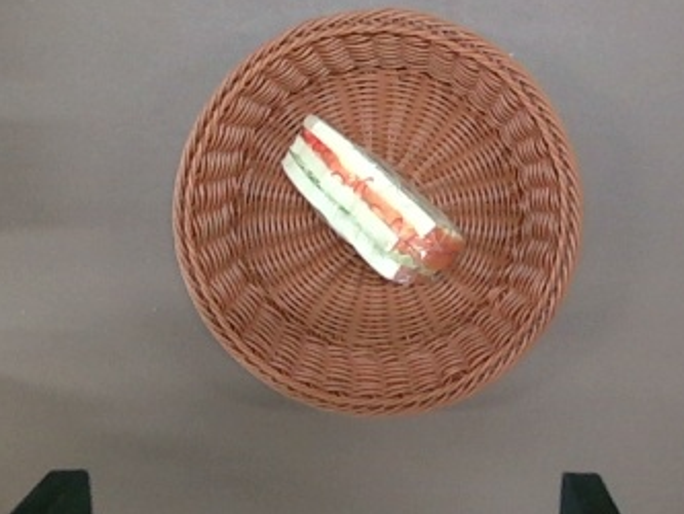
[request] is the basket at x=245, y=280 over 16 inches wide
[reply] No
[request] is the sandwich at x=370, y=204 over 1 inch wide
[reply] Yes
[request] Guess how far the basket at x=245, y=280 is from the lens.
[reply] 24.1 inches
